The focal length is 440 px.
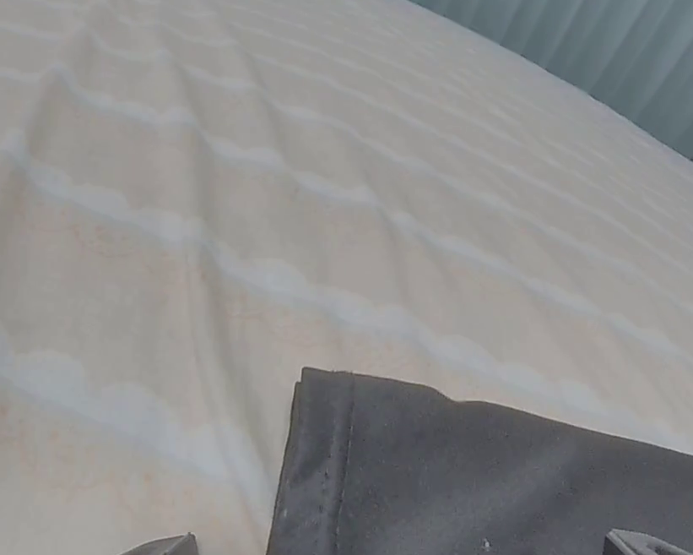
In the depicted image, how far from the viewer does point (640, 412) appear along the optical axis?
17.8cm

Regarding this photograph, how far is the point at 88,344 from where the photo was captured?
120 mm

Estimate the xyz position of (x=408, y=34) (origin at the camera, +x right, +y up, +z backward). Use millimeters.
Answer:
(91, 387, -650)

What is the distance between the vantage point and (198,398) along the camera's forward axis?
121 mm

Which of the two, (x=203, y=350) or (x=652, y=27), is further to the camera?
(x=652, y=27)

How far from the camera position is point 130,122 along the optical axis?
0.682ft

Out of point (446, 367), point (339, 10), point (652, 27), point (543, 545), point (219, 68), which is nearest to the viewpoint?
point (543, 545)

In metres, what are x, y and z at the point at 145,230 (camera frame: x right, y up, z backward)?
(-0.076, 0.019, -0.160)

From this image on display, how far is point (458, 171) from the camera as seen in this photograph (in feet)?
0.983

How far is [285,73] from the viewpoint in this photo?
32.8 cm

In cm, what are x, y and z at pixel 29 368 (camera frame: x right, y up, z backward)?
(-9.0, -2.3, -10.8)

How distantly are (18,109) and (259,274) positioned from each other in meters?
0.157

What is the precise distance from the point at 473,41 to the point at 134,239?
3.228 feet

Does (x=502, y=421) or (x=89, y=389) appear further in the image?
(x=502, y=421)

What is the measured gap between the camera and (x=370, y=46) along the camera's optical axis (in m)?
0.490

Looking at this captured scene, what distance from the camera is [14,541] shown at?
77mm

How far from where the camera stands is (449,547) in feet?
0.330

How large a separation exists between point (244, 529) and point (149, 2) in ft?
1.504

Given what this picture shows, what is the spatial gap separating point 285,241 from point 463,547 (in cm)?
13.3

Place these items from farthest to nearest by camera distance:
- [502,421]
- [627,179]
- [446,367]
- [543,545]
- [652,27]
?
[652,27] → [627,179] → [446,367] → [502,421] → [543,545]

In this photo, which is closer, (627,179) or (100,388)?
(100,388)

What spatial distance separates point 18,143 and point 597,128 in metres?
0.817

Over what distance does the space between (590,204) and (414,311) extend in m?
0.277
